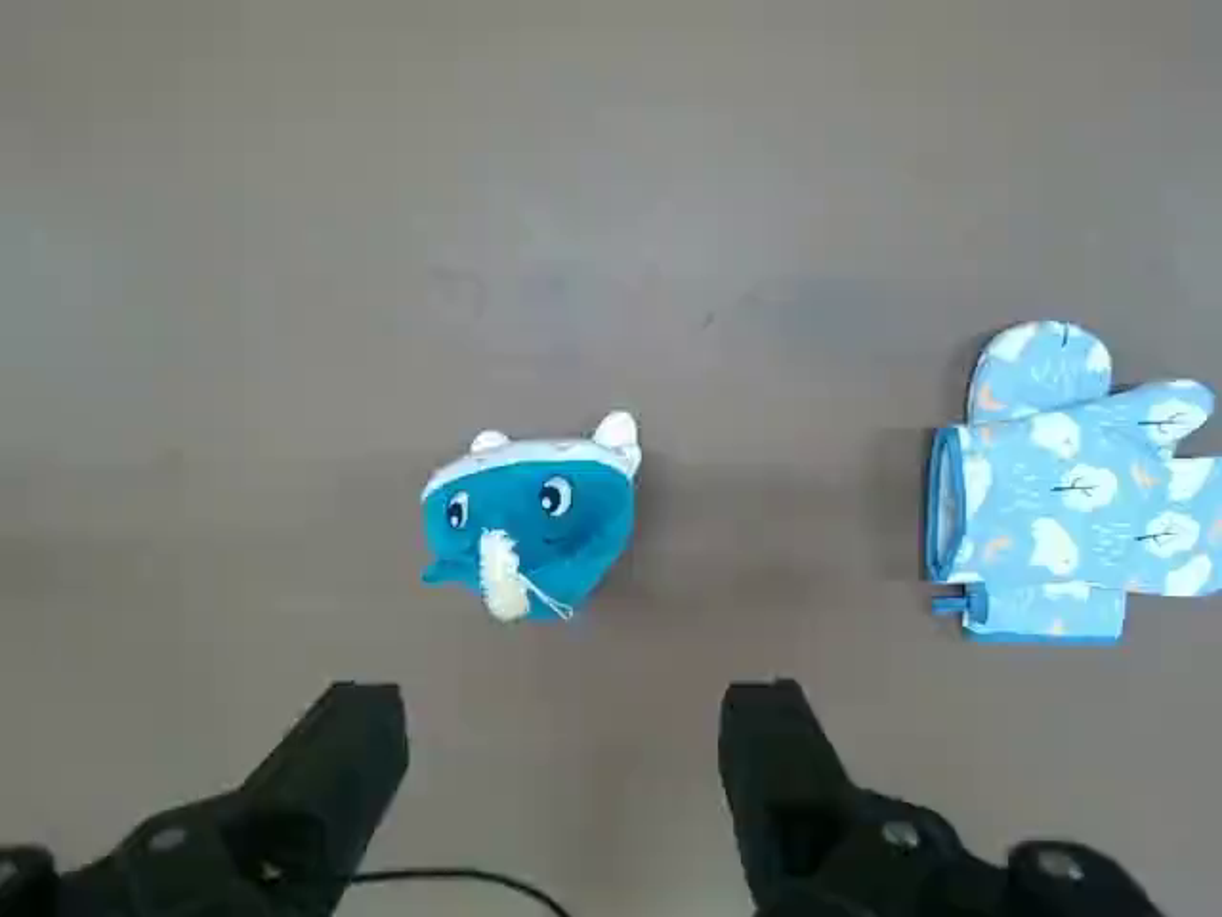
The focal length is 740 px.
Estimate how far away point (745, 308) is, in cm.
59.1
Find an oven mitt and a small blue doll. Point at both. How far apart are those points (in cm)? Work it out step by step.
Oven mitt: pixel (1066, 507), depth: about 56.7 cm
Small blue doll: pixel (527, 516), depth: about 43.6 cm
Difference in the image plane: about 40.0 cm
Depth difference = 56.7 - 43.6 = 13.1 cm
Distance = sqrt(difference in the image plane^2 + depth difference^2) = sqrt(40.0^2 + 13.1^2) = 42.1 cm
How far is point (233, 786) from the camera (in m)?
0.673
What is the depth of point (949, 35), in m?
0.556
